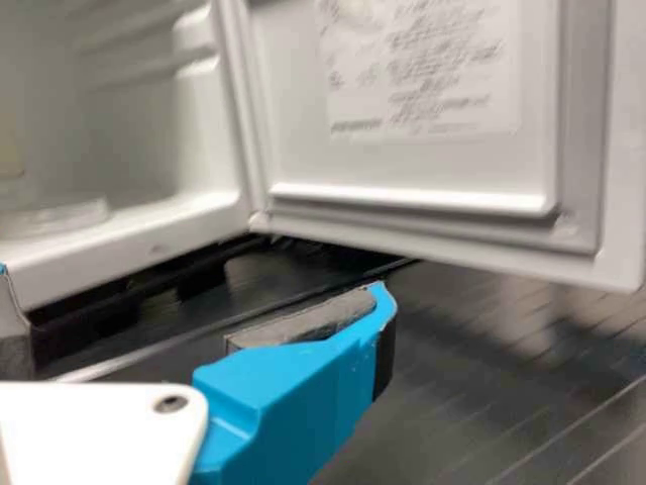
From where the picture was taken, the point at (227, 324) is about 35 centimetres away.
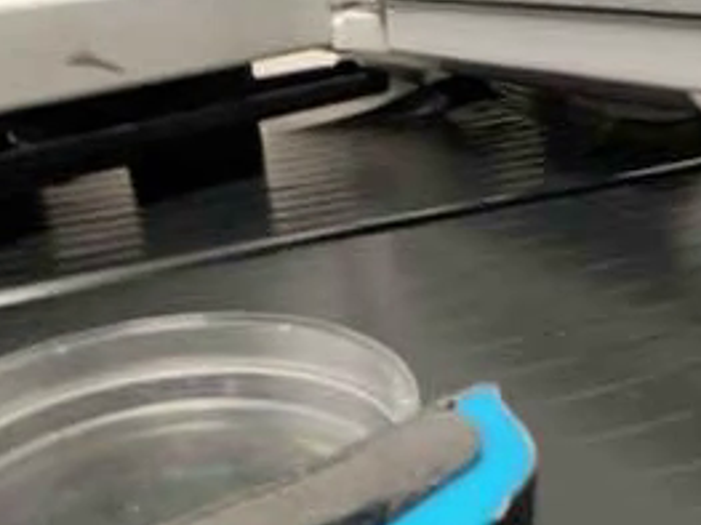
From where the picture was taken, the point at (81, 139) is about 40 centimetres away.
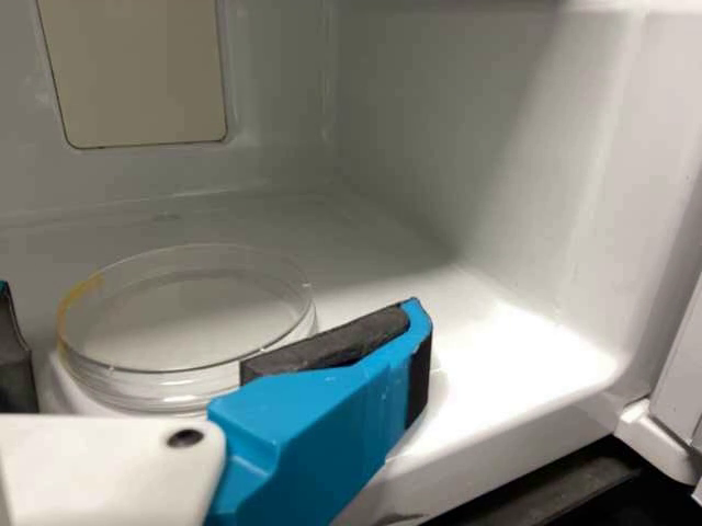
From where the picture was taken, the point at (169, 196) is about 36 centimetres away.
